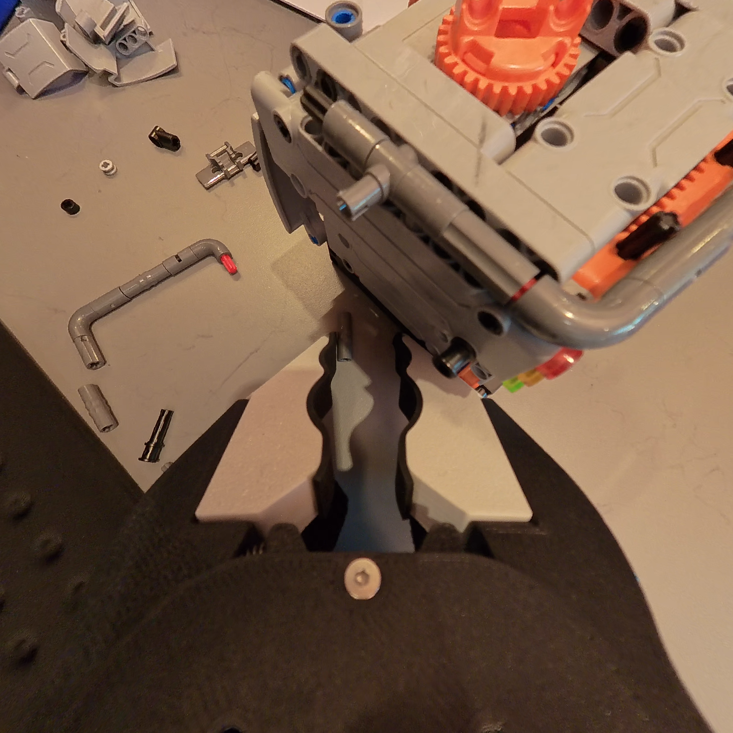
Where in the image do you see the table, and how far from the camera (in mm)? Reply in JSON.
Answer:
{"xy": [594, 456], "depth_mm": 140}

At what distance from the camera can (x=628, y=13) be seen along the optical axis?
0.204 ft

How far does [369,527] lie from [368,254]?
0.113 meters

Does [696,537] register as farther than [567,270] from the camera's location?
Yes

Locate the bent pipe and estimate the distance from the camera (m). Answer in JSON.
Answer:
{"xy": [139, 285], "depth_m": 0.159}

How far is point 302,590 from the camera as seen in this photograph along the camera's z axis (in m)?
0.048

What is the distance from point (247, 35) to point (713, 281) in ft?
1.054

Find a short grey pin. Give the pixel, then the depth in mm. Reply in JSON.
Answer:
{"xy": [344, 337], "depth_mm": 154}

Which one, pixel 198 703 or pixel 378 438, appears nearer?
pixel 198 703

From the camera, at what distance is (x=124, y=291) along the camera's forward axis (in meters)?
0.157

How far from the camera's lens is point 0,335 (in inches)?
5.98

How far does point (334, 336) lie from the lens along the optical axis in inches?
5.09

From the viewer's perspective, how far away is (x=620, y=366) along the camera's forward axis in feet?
0.491

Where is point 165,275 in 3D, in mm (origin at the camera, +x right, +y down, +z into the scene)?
(-106, -48, 162)

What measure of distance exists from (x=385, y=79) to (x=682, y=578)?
0.203 metres

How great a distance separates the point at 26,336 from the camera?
15.9 cm

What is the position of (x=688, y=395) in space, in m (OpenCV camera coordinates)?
(0.152, 0.014, 0.145)

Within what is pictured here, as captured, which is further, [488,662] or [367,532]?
[367,532]

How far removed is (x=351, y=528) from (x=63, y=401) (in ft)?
0.489

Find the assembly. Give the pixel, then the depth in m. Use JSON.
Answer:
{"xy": [476, 190], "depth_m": 0.052}

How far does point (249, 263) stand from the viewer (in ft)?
0.550

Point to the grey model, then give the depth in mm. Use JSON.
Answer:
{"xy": [456, 178], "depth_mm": 53}
